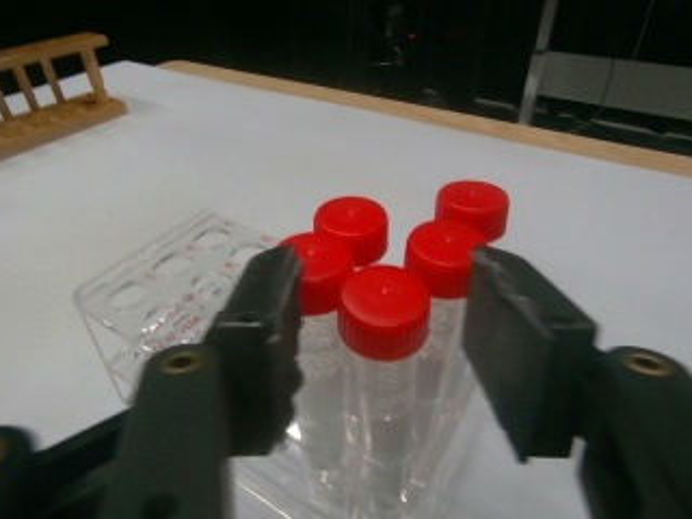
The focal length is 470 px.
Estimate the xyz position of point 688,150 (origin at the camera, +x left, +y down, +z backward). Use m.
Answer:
(-1.302, -0.416, -1.799)

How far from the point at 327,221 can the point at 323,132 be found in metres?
0.401

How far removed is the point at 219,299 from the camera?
0.191 m

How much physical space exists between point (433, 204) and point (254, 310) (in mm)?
320

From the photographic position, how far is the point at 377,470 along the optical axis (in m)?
0.122

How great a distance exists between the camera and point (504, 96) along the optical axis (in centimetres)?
219.0

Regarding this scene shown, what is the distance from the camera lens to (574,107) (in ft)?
6.637

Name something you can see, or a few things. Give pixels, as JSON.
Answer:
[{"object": "clear plastic rack", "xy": [161, 293]}]

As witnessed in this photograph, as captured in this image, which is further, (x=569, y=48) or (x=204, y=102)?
(x=569, y=48)

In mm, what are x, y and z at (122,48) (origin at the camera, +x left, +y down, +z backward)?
(696, -655, -1435)

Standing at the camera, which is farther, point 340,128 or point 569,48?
point 569,48

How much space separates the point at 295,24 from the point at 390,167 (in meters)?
1.399

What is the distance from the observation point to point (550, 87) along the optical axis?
1666mm

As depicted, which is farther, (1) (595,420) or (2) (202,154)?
(2) (202,154)

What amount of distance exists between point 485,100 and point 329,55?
0.930m

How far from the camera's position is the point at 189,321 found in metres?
0.183

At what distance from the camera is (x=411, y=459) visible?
0.121m

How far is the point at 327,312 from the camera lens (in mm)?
98
